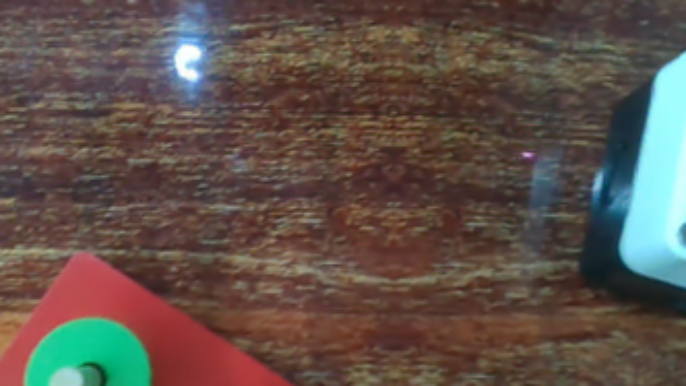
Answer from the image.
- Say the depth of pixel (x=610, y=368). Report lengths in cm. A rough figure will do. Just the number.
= 32
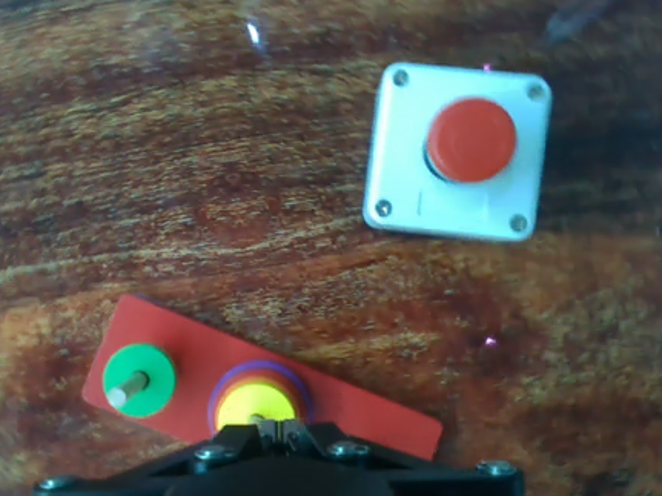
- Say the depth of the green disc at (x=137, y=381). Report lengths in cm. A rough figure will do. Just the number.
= 31
